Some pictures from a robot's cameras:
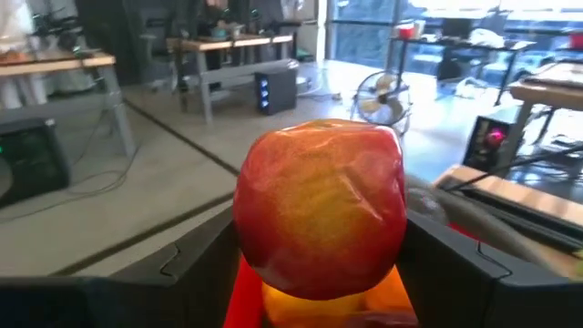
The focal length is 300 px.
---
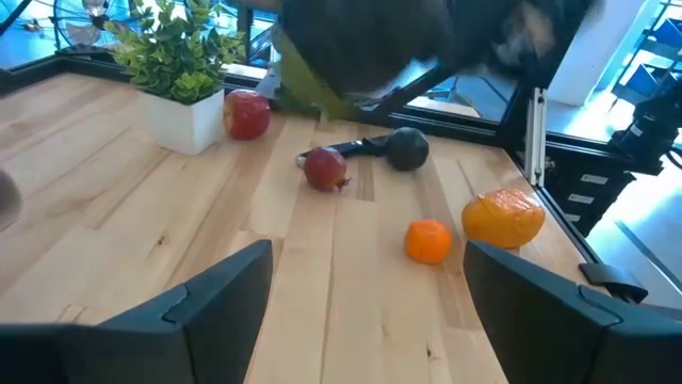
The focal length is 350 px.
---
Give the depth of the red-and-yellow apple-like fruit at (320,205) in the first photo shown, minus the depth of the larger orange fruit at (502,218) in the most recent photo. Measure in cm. -25.1 centimeters
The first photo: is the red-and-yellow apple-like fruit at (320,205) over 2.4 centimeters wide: Yes
